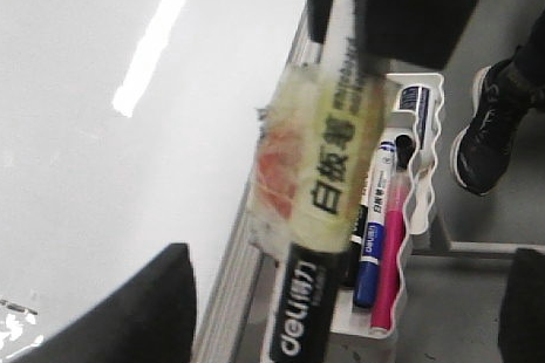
Which way to the marker @ 366,287 from the tool tip, left or right? Answer: right
Along the line the hand is pointing, how far ahead of the fingertips does the marker @ 366,287 lie? Answer in cm. Answer: 25.7 cm
vertical distance from gripper axis to the marker @ 366,287 (gripper frame)? Answer in cm. Answer: 18.9 cm down
